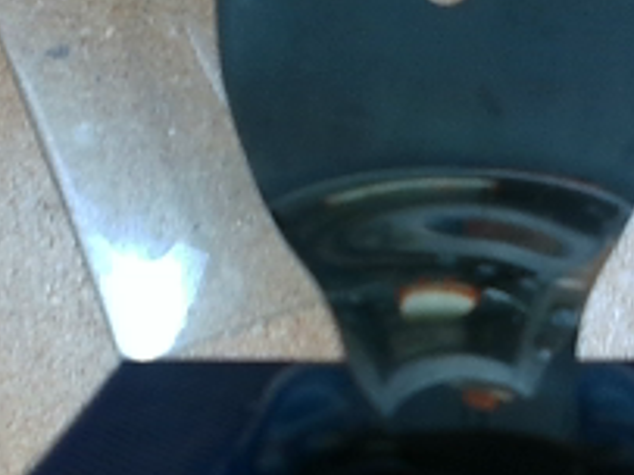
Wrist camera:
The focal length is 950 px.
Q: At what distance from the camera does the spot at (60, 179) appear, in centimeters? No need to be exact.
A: About 29 cm.
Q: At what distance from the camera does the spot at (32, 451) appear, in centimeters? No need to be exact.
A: About 30 cm.
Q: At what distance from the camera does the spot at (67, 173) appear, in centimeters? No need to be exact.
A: About 29 cm.
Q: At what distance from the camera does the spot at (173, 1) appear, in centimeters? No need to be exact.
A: About 29 cm.
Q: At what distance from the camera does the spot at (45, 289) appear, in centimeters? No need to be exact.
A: About 29 cm.
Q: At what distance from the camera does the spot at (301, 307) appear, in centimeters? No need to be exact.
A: About 29 cm.
